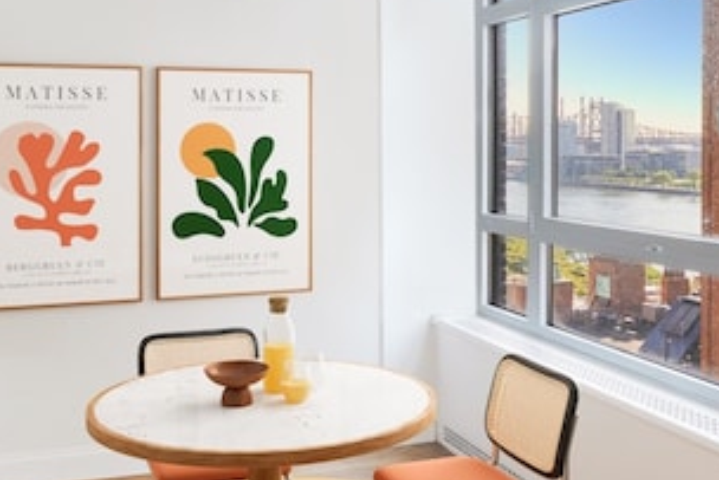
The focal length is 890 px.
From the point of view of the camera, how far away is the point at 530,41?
4.19 metres

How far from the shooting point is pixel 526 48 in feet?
14.1

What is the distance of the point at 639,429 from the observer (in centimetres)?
306

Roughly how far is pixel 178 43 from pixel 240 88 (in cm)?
35

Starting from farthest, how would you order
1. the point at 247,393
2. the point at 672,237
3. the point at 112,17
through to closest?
the point at 112,17 → the point at 672,237 → the point at 247,393

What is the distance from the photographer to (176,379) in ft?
9.54

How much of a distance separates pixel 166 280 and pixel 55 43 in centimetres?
117

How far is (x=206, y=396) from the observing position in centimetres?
271

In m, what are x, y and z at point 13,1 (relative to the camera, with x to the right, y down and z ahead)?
(-1.52, -1.05, 3.84)

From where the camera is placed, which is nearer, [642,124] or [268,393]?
[268,393]

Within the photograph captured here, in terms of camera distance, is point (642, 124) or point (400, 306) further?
point (400, 306)

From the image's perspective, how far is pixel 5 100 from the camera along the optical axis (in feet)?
12.6

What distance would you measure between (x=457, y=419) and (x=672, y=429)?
1.65 meters

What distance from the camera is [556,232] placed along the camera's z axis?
13.3 ft

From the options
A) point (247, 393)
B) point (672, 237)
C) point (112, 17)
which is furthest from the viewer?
point (112, 17)

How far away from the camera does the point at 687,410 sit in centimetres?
307

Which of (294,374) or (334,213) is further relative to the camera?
(334,213)

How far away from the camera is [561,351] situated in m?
3.98

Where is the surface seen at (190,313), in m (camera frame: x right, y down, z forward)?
(-0.80, 0.34, 4.21)

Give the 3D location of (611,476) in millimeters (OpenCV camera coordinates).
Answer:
(886, 832, 3217)

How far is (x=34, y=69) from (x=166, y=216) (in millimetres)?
867

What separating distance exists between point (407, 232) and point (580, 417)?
149 cm

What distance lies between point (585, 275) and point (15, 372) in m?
2.55
